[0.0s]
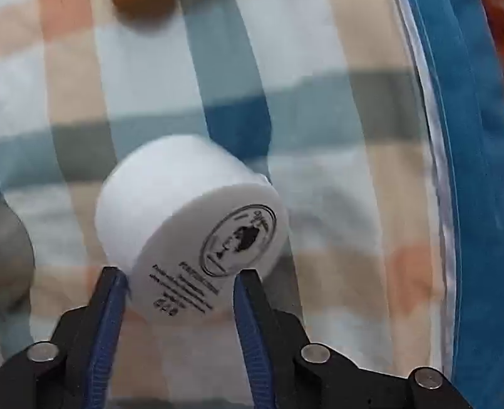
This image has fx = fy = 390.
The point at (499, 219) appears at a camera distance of 17.5 centimeters.
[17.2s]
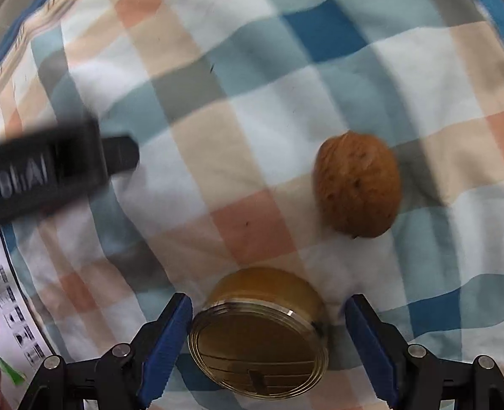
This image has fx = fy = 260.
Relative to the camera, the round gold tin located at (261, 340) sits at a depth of 9.3 centimeters.
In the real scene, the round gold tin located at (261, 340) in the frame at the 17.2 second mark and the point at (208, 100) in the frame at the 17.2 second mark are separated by 10.0 centimeters, point to point.
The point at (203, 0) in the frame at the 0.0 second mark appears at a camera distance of 15.9 centimeters.
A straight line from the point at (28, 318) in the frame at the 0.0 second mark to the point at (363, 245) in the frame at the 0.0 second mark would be 18.5 centimeters long.
